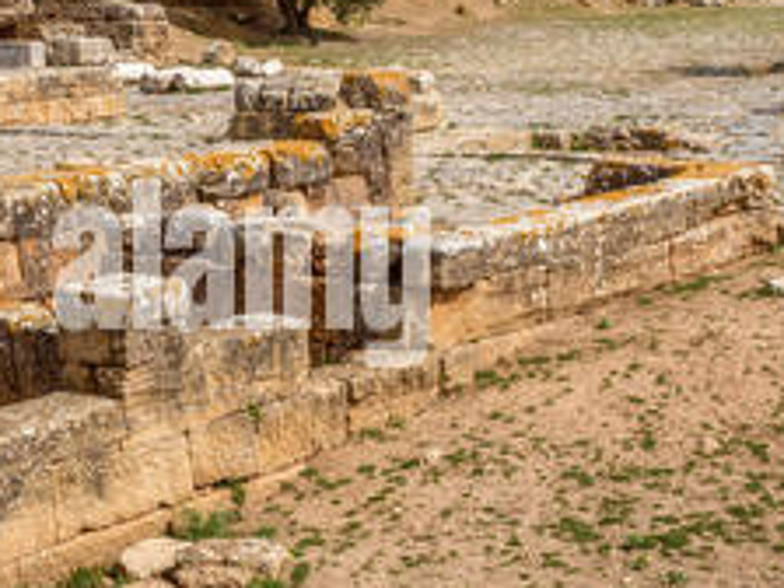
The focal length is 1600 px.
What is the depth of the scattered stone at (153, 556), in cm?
803.9
